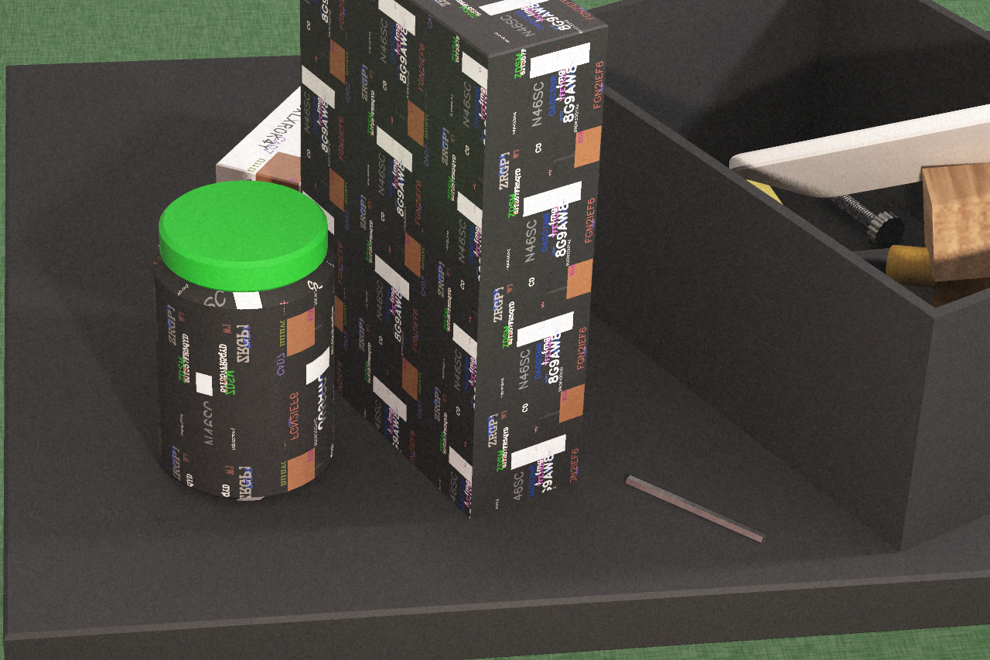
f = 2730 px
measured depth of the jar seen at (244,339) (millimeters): 1135
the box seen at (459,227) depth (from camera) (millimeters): 1117
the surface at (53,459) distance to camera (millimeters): 1208
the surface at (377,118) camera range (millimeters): 1151
